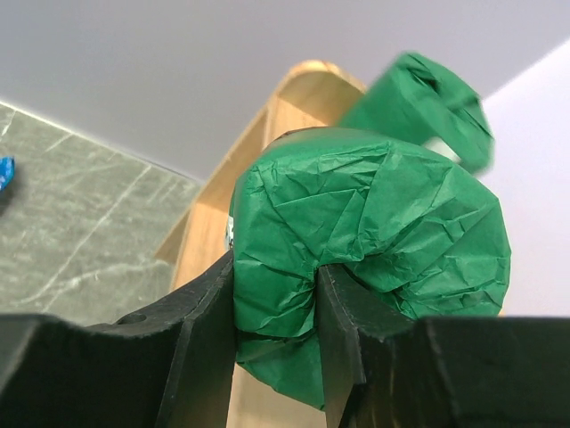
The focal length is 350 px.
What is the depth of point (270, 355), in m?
0.127
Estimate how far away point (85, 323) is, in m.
0.527
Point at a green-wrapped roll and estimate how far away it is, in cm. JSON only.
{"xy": [367, 201], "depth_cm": 10.9}
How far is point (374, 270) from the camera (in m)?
0.120
